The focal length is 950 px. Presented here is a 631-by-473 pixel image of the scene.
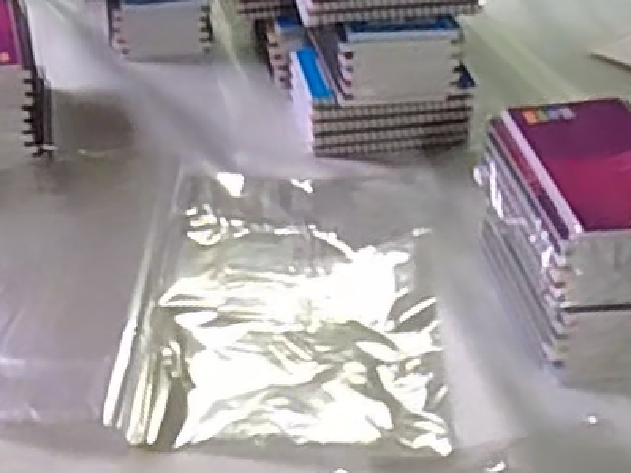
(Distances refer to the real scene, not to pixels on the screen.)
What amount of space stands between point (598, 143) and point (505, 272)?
0.111m

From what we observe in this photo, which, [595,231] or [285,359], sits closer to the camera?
[595,231]

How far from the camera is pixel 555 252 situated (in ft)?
1.788

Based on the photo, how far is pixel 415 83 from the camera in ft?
2.379

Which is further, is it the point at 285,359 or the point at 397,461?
the point at 285,359

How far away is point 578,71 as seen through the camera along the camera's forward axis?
2.853 feet

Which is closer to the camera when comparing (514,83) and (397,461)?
(397,461)

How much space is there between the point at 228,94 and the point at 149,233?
213mm

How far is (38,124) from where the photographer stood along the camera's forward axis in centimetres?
72.2

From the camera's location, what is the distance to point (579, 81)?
86.2 cm

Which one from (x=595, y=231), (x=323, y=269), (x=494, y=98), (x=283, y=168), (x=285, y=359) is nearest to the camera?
(x=595, y=231)

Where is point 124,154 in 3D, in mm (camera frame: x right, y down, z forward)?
(-152, -65, 747)

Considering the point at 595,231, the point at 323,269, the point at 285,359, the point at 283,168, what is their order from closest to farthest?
the point at 595,231 < the point at 285,359 < the point at 323,269 < the point at 283,168

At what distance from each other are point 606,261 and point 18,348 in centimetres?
34.7

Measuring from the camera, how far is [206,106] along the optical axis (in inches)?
32.11

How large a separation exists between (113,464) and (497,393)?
226 millimetres

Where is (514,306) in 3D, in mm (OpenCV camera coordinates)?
(128, 45, 644)

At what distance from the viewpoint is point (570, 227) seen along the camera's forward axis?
537 mm

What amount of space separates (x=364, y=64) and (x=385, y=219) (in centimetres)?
11.6

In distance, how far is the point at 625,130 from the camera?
60.7 centimetres

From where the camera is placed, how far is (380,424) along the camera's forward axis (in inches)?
22.21

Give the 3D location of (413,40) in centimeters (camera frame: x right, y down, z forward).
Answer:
(7.2, -14.4, 71.0)

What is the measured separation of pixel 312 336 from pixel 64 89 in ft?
1.205
